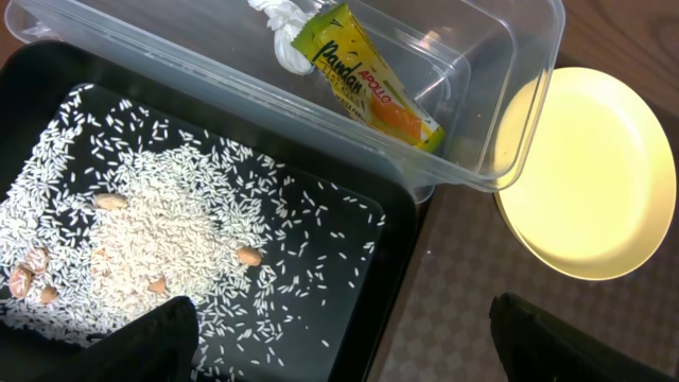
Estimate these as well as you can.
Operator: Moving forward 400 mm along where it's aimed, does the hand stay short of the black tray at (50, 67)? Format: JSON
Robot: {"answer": false}
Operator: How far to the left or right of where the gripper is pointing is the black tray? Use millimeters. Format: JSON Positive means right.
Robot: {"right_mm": -186}
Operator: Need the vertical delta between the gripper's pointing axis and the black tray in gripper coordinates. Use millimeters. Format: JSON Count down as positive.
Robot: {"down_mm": -47}
